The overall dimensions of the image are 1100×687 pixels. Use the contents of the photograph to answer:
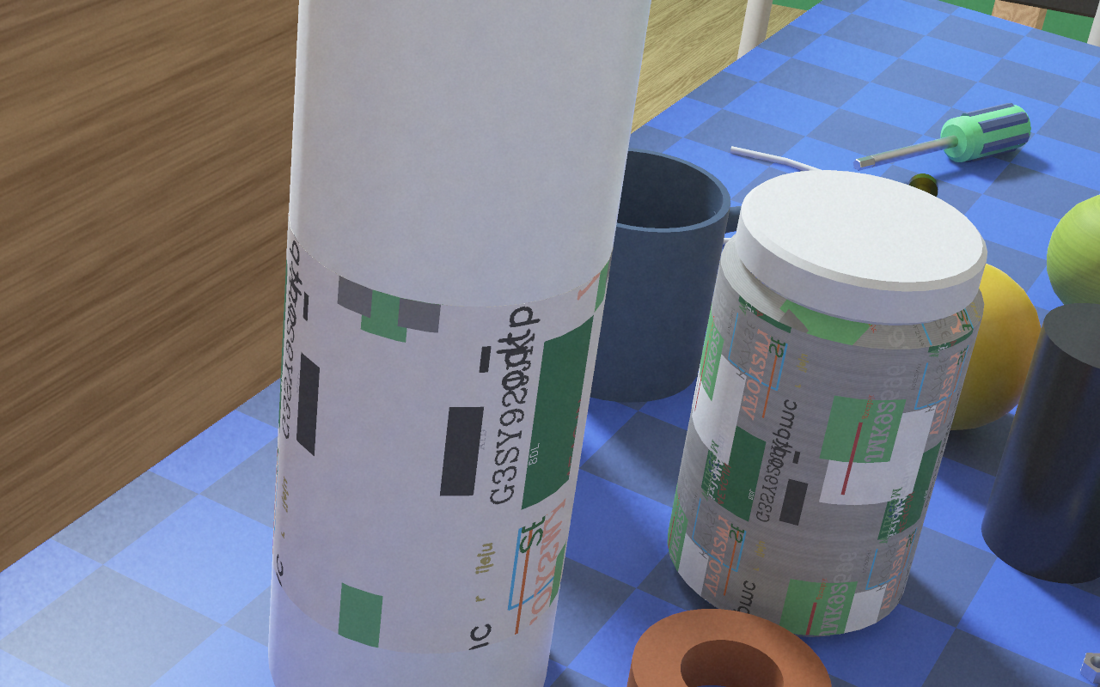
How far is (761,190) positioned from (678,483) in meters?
0.108

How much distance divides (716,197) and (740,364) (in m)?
0.167

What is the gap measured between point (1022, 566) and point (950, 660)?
0.209ft

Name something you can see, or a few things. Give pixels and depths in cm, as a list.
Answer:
- screwdriver (967,137): 92.7 cm

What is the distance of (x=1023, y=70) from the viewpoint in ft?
3.506

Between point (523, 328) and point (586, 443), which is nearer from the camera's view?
point (523, 328)

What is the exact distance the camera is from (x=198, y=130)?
106.7cm

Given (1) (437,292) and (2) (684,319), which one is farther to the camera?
(2) (684,319)

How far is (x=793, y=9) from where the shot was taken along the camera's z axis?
12.601 feet

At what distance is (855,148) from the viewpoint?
0.942 m

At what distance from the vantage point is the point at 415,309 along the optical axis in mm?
449

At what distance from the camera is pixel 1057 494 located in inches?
24.44

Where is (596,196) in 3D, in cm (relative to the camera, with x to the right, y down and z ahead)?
(1.2, -3.7, 45.2)

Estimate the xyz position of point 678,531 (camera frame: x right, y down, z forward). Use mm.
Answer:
(44, 64, 605)

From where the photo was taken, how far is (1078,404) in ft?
1.978

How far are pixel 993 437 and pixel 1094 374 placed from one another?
12.3 cm

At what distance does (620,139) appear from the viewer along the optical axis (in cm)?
45.2

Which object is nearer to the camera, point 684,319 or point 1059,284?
point 684,319
